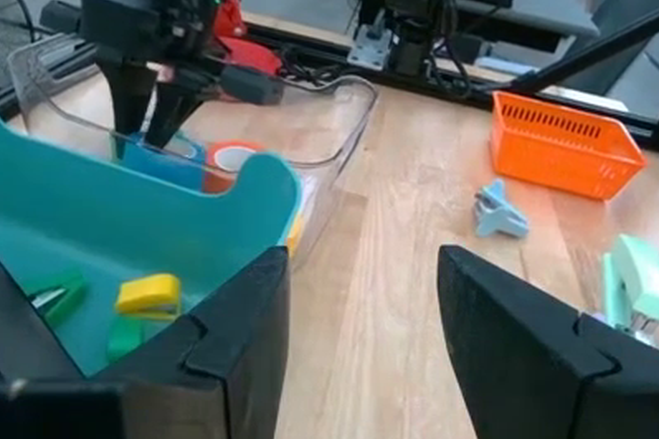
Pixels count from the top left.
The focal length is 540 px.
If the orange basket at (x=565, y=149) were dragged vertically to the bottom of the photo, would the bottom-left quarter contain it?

no

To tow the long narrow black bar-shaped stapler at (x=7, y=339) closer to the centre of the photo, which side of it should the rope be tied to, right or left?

right

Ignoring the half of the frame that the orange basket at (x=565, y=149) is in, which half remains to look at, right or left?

left

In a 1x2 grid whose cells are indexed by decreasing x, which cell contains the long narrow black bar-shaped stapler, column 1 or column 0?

column 1

